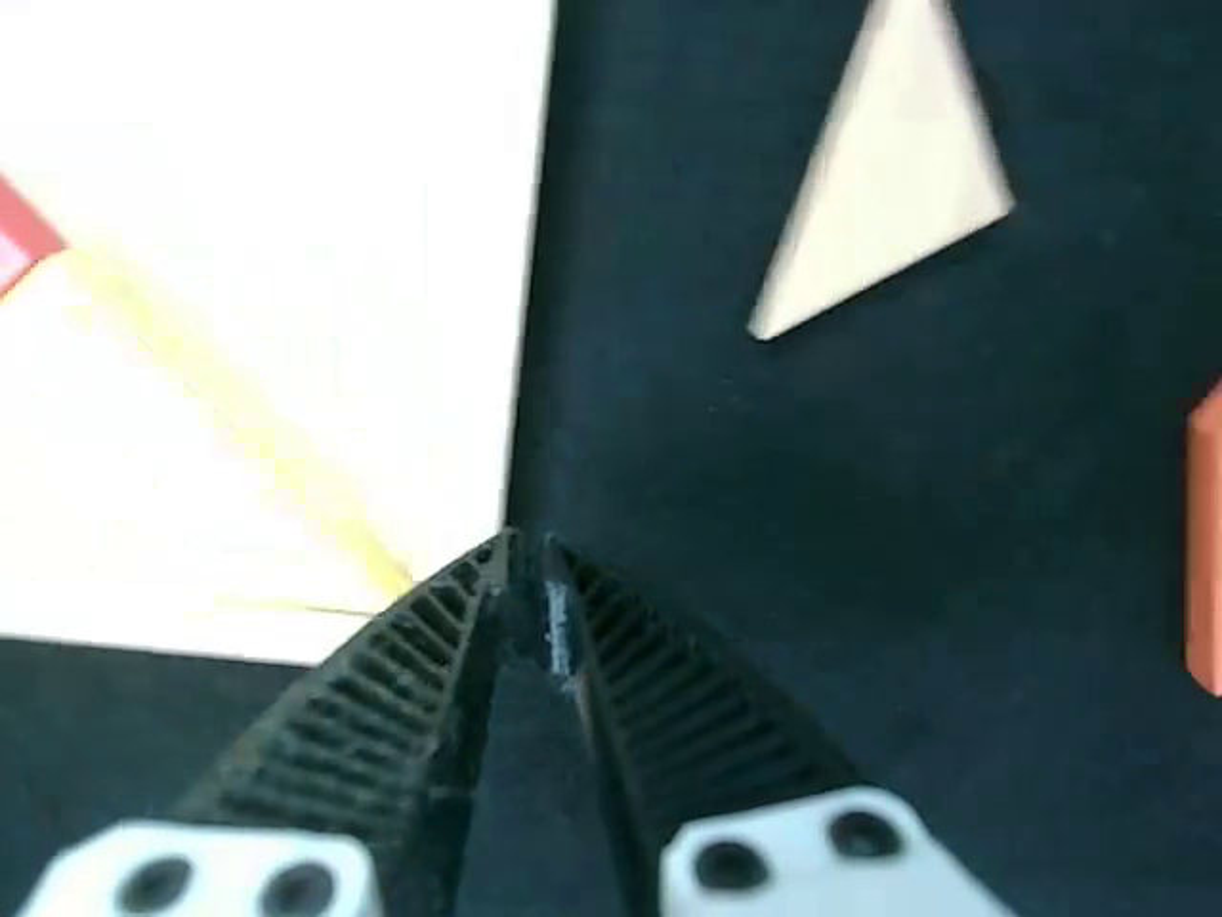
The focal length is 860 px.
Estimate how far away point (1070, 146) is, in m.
0.118
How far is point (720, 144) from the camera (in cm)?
11.8
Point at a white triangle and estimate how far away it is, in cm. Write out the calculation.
Position in the image: (905, 180)
Edges: (815, 155), (991, 222)
Span in the image = √((991 − 815)² + (222 − 155)²) = 188 px
Real span ≈ 2.5 cm
Distance from the camera = focal length × real span / span in the image = 860 × 2.5 / 188 = 11.4 cm
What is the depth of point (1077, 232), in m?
0.122
